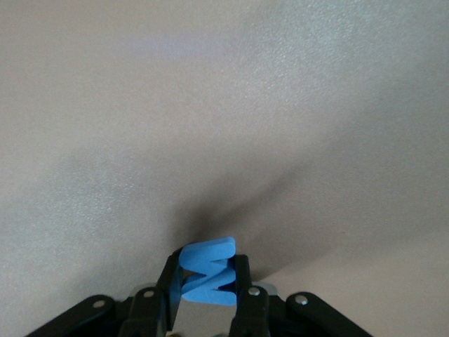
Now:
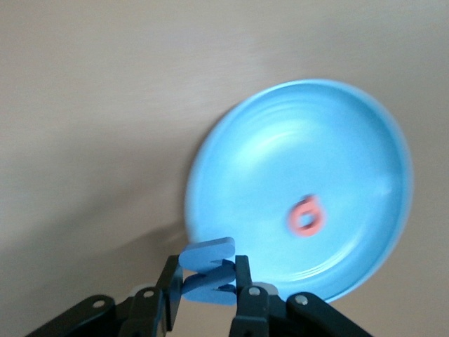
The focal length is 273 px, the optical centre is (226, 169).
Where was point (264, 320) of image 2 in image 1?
on the gripper
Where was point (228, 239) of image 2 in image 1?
moved
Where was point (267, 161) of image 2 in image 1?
out of view
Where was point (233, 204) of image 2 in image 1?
out of view
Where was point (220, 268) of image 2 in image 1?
moved
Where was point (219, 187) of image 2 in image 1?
out of view
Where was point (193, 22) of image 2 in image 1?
out of view
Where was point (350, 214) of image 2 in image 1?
out of view
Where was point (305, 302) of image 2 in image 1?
on the gripper
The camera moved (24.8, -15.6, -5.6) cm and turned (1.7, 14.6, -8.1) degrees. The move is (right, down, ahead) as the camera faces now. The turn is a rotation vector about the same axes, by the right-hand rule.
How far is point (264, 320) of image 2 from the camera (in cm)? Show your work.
In image 1: it moves with the camera, so can't triangulate
Estimated depth ≈ 9.2 cm
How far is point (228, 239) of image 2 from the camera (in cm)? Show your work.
In image 1: it moved, so can't triangulate
Estimated depth ≈ 15.2 cm
